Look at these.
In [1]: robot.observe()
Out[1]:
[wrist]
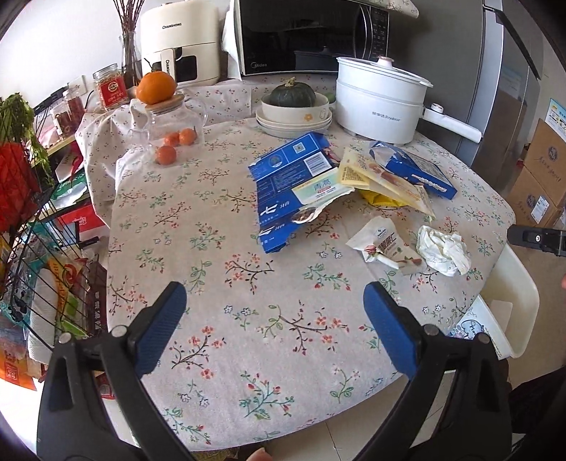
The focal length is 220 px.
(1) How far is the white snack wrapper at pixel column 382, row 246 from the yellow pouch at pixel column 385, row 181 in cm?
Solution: Somewhere around 7.8 cm.
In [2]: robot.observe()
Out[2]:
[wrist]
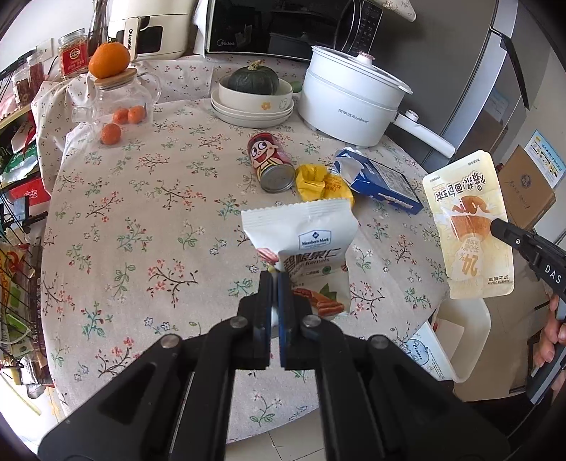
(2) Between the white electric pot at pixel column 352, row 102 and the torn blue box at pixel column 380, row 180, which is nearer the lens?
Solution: Pretty sure it's the torn blue box.
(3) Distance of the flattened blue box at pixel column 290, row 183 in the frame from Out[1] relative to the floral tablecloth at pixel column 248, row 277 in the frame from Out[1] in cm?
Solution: 14.4 cm or so.
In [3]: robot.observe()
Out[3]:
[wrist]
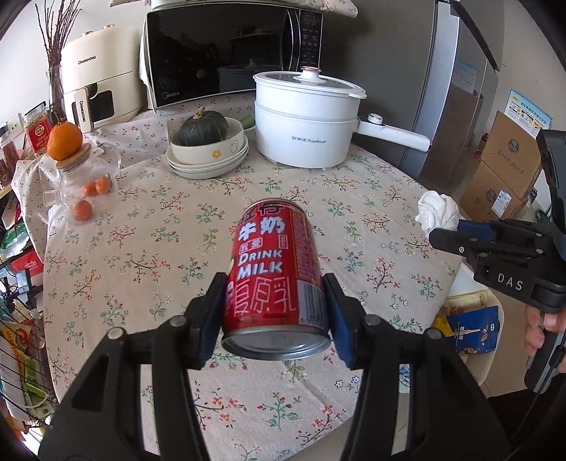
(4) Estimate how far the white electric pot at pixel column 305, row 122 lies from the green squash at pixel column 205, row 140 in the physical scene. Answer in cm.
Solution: 18.3 cm or so.
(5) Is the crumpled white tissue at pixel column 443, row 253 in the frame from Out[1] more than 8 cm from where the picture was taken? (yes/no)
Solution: yes
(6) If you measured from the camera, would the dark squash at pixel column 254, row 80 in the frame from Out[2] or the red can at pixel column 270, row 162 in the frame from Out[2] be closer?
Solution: The red can sits closer.
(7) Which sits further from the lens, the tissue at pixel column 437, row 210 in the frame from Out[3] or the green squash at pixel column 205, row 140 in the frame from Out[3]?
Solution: That's the green squash.
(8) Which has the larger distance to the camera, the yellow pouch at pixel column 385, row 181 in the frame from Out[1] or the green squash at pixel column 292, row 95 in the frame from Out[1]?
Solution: It's the green squash.
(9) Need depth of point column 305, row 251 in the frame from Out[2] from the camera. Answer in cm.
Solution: 12.6 cm.
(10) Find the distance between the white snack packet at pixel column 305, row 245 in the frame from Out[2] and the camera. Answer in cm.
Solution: The white snack packet at pixel column 305, row 245 in the frame from Out[2] sits about 12.4 cm away.
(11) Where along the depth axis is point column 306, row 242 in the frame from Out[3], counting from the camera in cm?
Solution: I'd say 11.5 cm.
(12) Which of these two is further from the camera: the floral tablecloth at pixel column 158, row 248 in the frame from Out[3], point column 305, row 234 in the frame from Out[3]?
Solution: The floral tablecloth at pixel column 158, row 248 in the frame from Out[3] is farther.
